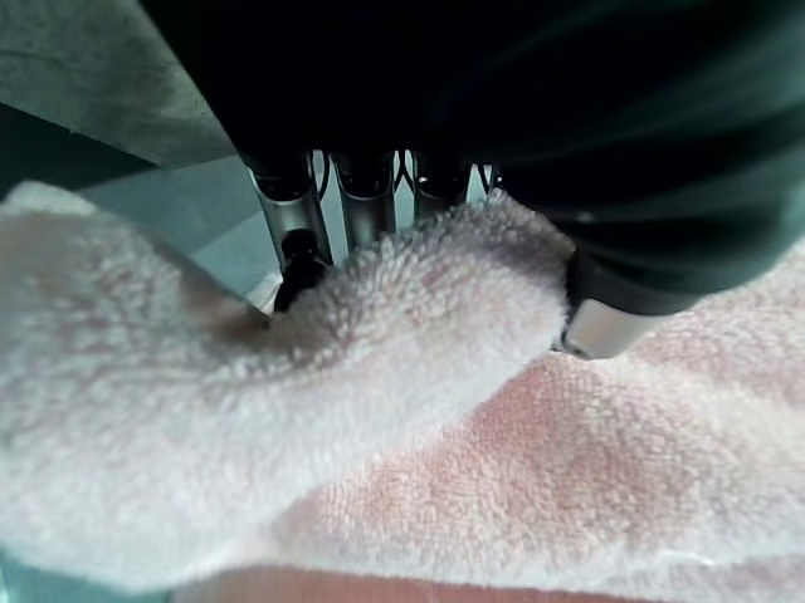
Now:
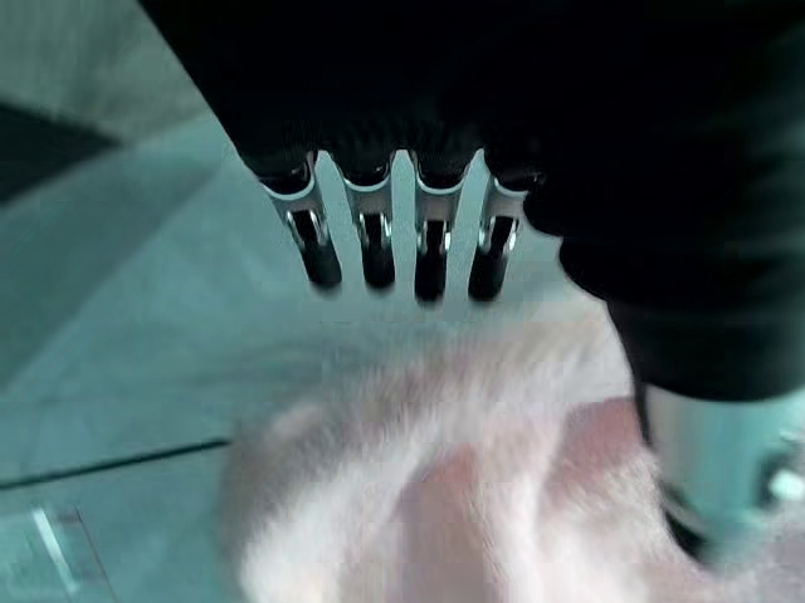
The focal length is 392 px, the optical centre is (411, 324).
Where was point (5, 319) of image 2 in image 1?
out of view
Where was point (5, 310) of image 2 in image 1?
out of view
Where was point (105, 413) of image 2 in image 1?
hidden
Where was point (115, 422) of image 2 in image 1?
hidden
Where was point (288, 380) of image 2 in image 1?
hidden
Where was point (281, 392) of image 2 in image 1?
hidden
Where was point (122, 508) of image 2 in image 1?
hidden
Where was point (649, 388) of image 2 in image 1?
on the gripper
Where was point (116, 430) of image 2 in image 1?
hidden
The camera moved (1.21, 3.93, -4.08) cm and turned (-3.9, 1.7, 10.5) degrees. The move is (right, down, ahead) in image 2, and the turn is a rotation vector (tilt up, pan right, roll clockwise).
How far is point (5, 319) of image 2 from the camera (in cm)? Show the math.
In image 1: out of view, so can't triangulate
Depth ≈ 30.8 cm
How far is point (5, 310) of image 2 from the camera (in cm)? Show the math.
In image 1: out of view, so can't triangulate
Depth ≈ 30.6 cm
